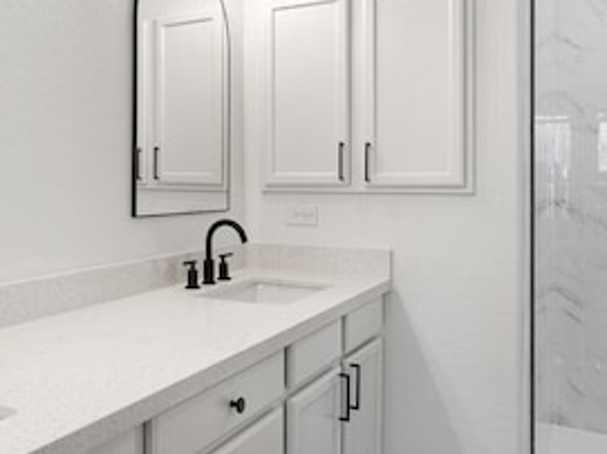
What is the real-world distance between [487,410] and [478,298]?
1.20 feet

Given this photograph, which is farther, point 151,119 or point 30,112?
point 151,119

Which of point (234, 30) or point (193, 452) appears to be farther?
point (234, 30)

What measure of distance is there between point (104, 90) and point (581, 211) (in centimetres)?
246

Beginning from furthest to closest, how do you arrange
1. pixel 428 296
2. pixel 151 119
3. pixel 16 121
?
pixel 428 296, pixel 151 119, pixel 16 121

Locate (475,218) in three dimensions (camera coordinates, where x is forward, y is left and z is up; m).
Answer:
(2.57, -0.55, 0.04)

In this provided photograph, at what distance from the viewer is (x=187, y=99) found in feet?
7.83

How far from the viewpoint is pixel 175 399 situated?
1290mm

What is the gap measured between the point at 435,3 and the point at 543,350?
5.42ft

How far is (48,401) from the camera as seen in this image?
1.12 meters

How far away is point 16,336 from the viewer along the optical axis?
1549 mm

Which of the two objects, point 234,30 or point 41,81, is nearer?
point 41,81

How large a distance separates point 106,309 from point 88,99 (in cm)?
59

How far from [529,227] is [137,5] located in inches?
61.4

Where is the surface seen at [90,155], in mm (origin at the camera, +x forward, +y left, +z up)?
(1950, 603, 202)

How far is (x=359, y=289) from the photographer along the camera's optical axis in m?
2.38

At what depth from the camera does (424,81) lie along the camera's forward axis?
2.57 meters

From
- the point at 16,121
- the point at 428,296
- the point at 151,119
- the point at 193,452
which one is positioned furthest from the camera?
the point at 428,296

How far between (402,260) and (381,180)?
0.29 m

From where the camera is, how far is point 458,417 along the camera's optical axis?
2.63 m

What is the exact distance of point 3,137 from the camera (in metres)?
1.61

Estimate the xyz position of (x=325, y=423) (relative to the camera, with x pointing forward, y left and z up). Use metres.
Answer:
(2.09, -0.05, -0.54)

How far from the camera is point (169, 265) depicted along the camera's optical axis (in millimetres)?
2342
